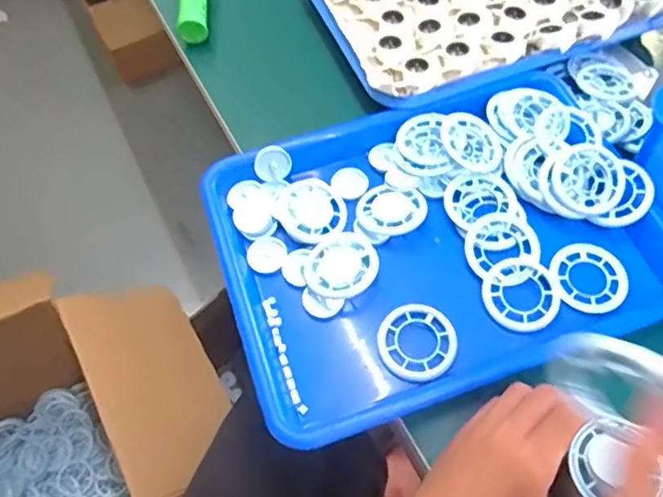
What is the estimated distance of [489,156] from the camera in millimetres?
504

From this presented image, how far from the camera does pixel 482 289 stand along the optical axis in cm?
45.1

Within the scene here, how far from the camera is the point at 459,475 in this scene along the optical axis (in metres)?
0.354

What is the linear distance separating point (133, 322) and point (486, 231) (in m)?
0.588

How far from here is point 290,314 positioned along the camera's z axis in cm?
45.7

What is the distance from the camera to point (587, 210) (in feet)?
1.546

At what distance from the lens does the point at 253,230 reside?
1.605 ft

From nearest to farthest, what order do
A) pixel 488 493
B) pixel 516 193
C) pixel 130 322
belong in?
pixel 488 493
pixel 516 193
pixel 130 322

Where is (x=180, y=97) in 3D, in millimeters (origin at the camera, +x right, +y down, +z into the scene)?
(-438, -441, 1744)

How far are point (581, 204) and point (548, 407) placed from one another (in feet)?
0.604

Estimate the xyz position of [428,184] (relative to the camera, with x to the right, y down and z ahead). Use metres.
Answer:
(0.082, -0.054, 0.499)

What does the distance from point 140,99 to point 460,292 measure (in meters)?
1.546

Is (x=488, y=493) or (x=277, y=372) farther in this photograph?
(x=277, y=372)

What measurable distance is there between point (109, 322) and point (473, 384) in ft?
2.017

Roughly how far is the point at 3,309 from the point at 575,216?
770 millimetres

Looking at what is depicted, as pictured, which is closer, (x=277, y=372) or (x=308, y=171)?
(x=277, y=372)

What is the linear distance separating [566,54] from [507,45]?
0.188ft

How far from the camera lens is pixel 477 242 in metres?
0.465

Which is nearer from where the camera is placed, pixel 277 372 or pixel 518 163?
pixel 277 372

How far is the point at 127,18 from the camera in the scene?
1.610 metres

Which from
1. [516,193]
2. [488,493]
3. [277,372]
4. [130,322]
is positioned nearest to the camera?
[488,493]

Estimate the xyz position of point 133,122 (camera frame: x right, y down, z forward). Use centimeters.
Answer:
(-59.5, -37.8, 180.2)

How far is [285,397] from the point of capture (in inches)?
16.52
